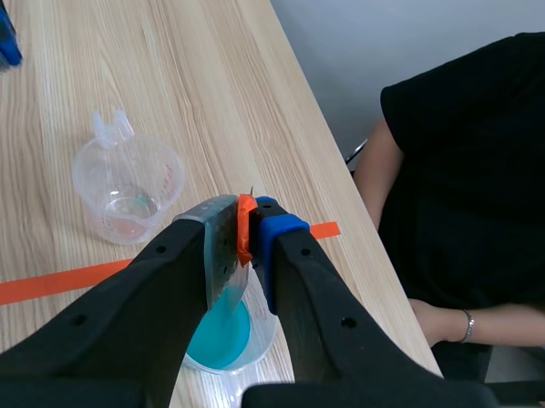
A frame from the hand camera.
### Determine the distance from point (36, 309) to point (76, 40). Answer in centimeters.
My estimate is 34.8 centimeters.

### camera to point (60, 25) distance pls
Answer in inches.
Close to 18.5 inches.

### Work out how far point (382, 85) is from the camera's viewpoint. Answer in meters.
The camera is 0.863 meters from point (382, 85).

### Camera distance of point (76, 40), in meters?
0.468 meters from the camera.

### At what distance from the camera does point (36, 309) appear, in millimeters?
Maybe 319 millimeters.

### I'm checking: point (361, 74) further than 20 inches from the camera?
Yes

